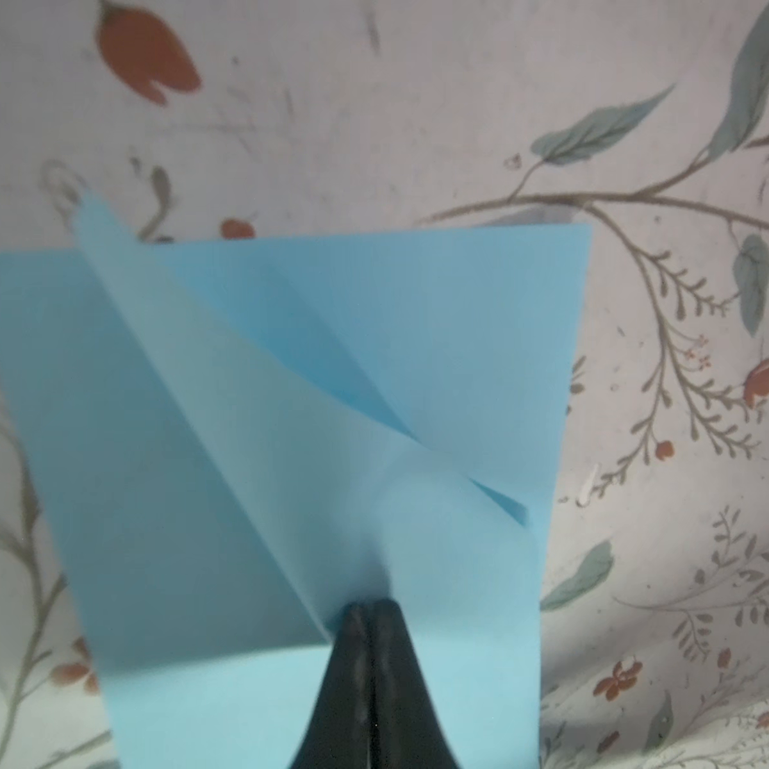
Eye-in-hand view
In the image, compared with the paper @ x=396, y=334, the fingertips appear lower.
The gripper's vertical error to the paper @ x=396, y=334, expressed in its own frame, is 60 millimeters up.
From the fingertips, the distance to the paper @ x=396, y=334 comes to 61 millimeters.
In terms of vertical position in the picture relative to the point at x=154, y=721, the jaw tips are further up.
